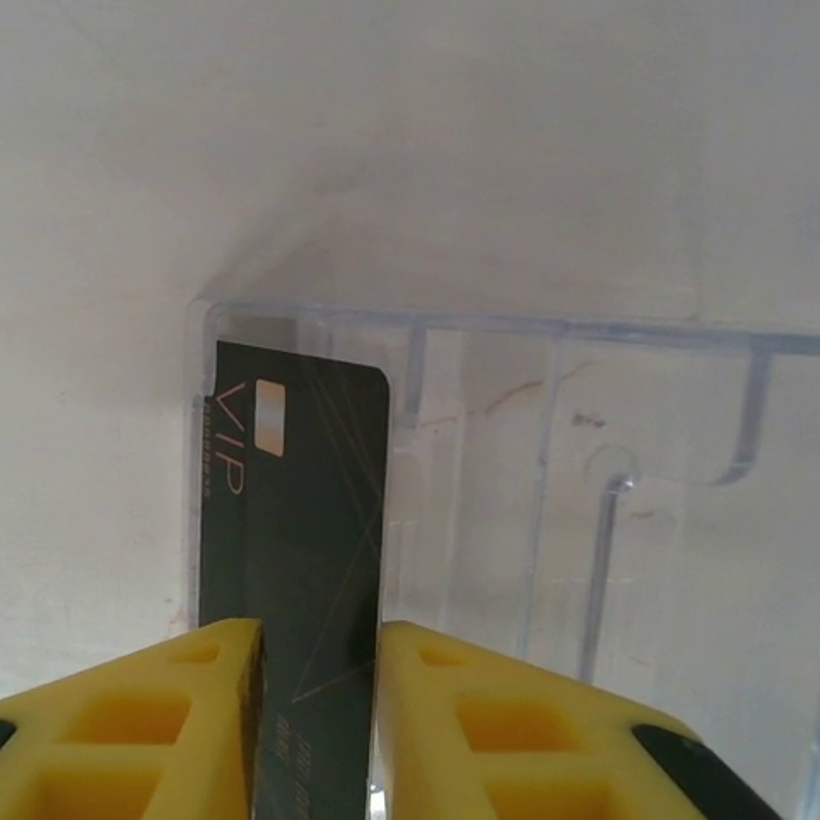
TCP to the black credit card at 301,513 along tool axis (meters): 0.015
the black credit card at 301,513 lateral offset from jaws (meters; use signs: + is right): -0.003
